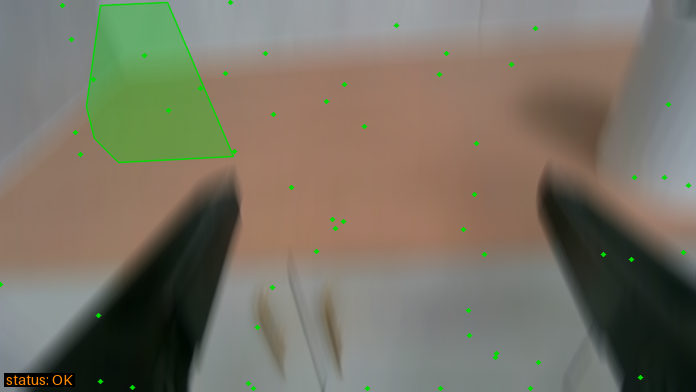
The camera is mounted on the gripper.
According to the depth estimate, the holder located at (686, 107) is 375 mm from the camera.
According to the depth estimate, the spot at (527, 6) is 832 mm from the camera.
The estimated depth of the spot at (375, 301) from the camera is 498 mm.
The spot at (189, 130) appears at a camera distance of 657 mm.
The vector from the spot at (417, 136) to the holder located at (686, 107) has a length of 304 mm.
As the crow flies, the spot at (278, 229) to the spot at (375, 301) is 151 mm.
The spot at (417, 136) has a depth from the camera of 584 mm.
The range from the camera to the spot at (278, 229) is 456 mm.
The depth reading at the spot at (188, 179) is 551 mm.
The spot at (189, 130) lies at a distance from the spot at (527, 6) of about 700 mm.
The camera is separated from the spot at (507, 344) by 582 mm.
